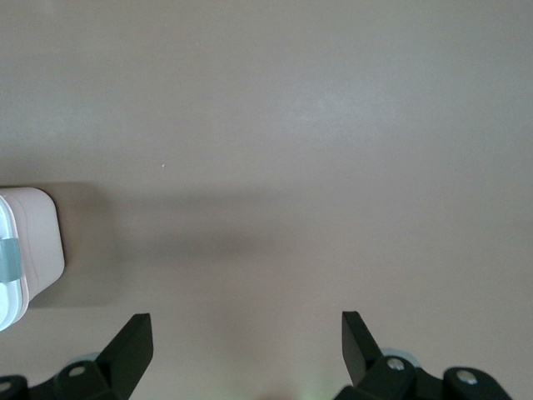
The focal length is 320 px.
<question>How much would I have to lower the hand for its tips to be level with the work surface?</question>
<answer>The drop is 17.5 in.</answer>
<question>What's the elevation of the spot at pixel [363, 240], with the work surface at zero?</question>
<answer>It's 0.0 in up.</answer>
